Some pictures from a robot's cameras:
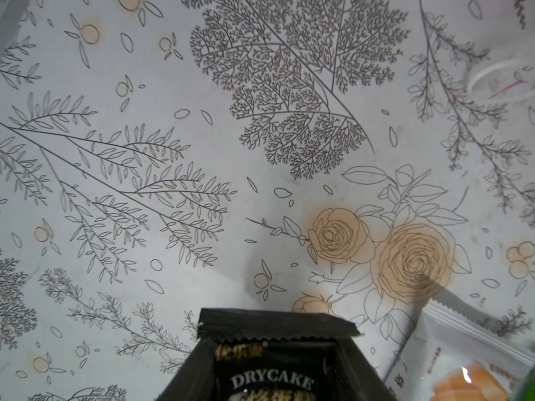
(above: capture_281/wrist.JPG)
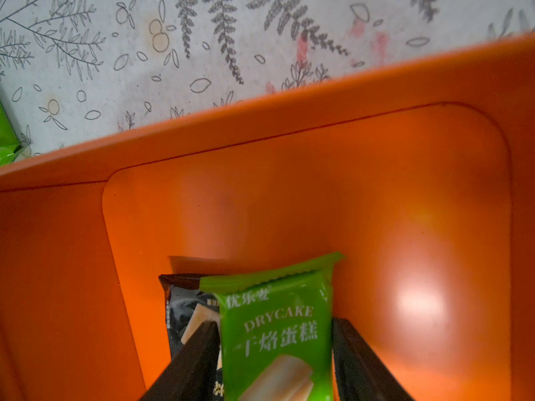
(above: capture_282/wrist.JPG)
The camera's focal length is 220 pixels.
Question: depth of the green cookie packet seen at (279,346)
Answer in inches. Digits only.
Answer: 3.2

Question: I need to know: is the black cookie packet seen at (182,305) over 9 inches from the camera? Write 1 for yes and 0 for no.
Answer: 0

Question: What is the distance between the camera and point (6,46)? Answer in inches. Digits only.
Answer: 5.2

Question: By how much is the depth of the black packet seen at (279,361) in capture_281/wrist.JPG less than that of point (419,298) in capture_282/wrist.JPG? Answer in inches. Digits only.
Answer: 0.8

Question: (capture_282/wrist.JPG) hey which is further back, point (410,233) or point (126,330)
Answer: point (126,330)

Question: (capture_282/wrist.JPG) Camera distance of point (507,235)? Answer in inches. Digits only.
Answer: 3.1

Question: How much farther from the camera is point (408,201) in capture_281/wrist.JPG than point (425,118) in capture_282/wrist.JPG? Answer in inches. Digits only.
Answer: 1.2

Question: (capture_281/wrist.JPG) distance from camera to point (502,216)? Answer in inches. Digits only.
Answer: 4.2

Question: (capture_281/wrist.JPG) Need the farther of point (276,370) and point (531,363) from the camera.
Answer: point (531,363)

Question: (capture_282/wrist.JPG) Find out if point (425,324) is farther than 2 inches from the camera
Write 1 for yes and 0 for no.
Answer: 1

